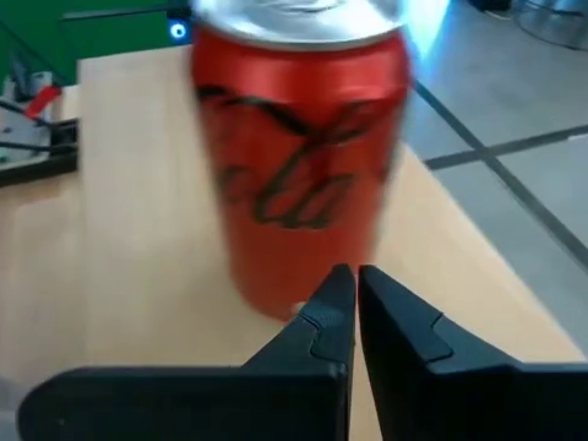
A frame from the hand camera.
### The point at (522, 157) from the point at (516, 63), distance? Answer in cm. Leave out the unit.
92.3

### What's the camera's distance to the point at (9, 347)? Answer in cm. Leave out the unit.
32.6

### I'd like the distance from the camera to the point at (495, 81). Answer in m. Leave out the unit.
2.149

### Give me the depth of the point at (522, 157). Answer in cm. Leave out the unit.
172.1

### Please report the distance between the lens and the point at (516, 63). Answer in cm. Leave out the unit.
228.1

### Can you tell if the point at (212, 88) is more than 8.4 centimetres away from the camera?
Yep

